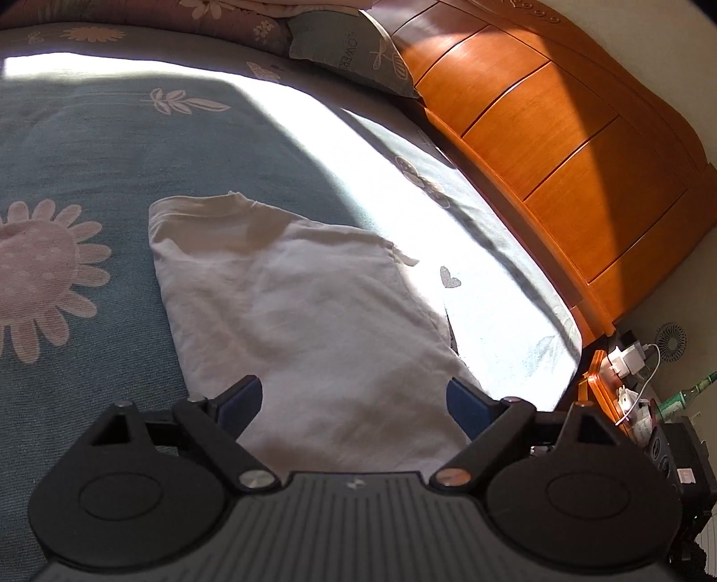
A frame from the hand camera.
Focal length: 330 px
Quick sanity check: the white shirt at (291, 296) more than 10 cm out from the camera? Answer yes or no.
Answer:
yes
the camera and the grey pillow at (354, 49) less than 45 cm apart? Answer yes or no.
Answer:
no
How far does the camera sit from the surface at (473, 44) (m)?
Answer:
It's about 0.796 m away.
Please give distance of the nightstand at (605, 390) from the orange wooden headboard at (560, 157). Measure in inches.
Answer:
Estimated: 22.8 in.
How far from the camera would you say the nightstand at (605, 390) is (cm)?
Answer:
51.0 cm, roughly.
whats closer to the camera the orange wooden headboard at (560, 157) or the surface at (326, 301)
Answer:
The surface at (326, 301), I think.
